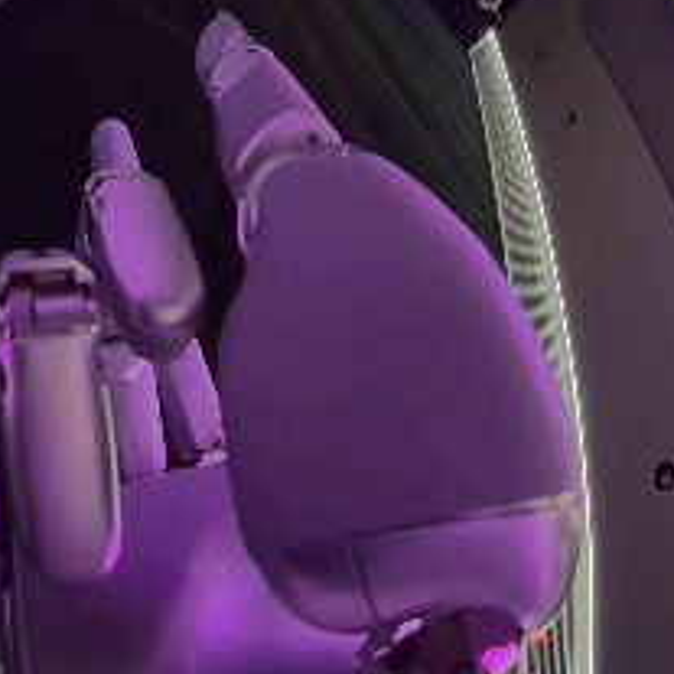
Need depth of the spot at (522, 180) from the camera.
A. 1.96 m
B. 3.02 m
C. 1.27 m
A.
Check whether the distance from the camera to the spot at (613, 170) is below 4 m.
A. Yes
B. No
A.
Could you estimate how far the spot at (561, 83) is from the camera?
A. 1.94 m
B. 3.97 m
A.
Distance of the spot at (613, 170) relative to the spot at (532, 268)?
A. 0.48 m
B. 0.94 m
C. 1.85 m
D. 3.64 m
A.
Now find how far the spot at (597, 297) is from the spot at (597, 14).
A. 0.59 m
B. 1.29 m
B.
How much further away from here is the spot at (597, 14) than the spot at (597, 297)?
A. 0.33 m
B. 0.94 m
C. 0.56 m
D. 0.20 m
A.
